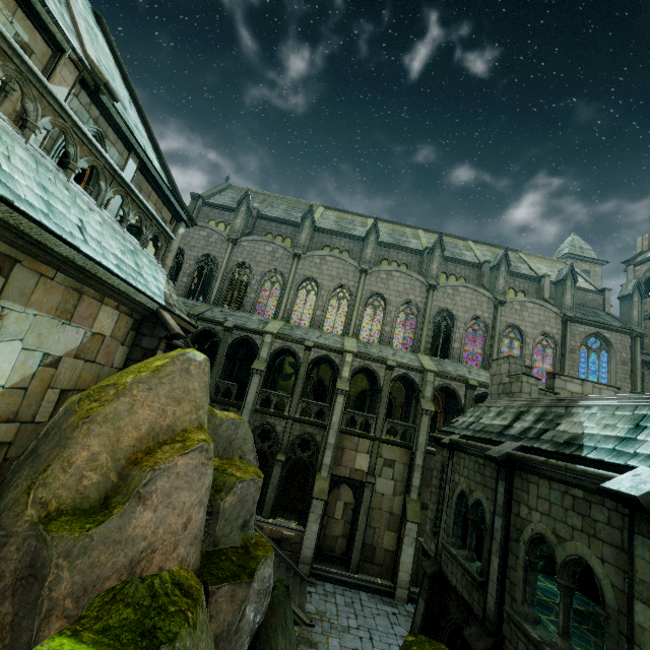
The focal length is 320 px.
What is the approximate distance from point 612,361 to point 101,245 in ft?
120

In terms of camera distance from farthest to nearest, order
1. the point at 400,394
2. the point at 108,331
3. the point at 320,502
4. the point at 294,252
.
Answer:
the point at 400,394 → the point at 294,252 → the point at 320,502 → the point at 108,331

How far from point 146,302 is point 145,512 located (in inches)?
196

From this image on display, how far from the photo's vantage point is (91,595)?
13.4ft

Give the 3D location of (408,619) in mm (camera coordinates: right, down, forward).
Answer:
(4592, 16115, 17812)

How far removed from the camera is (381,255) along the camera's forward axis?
32.8 m

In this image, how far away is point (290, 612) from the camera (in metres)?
8.92

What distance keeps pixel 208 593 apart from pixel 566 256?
54726 mm

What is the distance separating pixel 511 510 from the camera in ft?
27.3

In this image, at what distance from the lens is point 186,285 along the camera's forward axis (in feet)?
91.1

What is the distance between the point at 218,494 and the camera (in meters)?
6.26

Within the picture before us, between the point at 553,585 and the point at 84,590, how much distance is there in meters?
15.5

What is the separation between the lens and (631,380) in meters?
27.2

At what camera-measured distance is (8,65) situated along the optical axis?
5.05 meters

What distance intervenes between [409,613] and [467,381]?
1436 cm

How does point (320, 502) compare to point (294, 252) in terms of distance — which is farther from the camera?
point (294, 252)

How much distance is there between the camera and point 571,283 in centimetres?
2898

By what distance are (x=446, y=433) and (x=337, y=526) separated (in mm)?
12030

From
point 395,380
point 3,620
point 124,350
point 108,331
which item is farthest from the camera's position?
point 395,380

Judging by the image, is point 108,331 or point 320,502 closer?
point 108,331

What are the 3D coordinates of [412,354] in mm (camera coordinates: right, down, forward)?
(7066, 2410, 26141)

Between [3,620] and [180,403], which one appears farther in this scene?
[180,403]

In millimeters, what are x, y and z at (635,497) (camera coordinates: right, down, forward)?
(4587, 2545, 4805)
